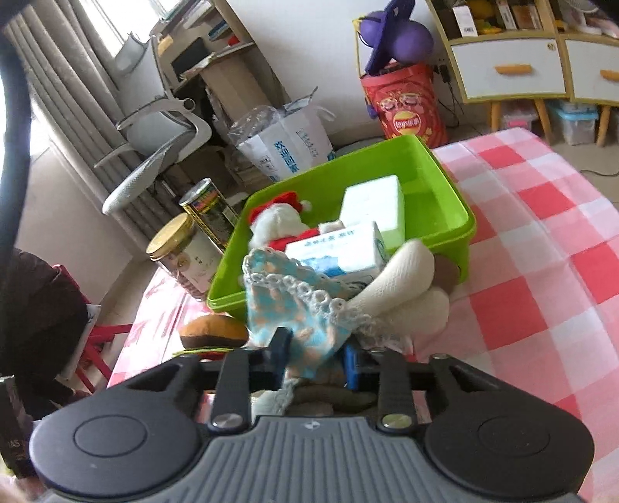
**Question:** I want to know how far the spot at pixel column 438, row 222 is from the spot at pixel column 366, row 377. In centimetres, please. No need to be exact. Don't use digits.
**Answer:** twenty-four centimetres

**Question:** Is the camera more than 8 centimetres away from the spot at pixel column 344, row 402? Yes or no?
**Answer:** yes

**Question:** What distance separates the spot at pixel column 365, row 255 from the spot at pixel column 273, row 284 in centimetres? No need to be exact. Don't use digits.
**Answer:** five centimetres

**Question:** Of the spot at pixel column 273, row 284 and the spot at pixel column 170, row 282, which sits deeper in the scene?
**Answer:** the spot at pixel column 170, row 282

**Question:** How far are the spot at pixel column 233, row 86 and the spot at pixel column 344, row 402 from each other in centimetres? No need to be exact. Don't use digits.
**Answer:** one hundred thirty-nine centimetres

